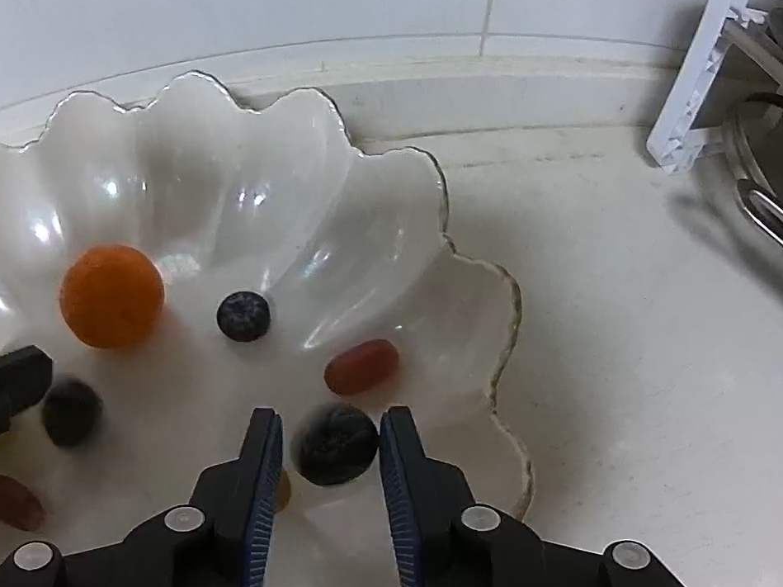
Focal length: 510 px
1. Would pushing the blueberry to the left, as seen from the camera, move it toward the blurred dark fruit at (70, 414)?
yes
2. If this picture were projected onto a screen, which side would the blurred dark fruit at (70, 414) be on for the audience in front: left or right?
left
3. If the photo were flipped upside down, which of the blurred dark fruit at (70, 414) or the blueberry would end up nearer the top edge?
the blurred dark fruit
4. Would a small pan to the right move the blueberry closer to the edge of the picture?
yes
5. Reading the image from its top edge downward, does the blueberry come after the blurred dark fruit at (70, 414)?
no
